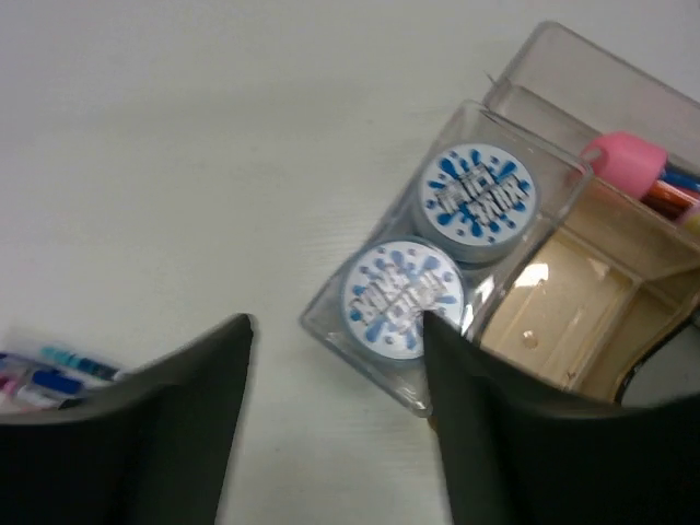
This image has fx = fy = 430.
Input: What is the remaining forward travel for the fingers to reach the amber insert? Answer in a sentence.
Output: Measured along the approach axis, the fingertips are short of the amber insert by 3.6 inches.
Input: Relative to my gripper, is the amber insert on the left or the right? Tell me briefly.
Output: The amber insert is positioned to the gripper's right.
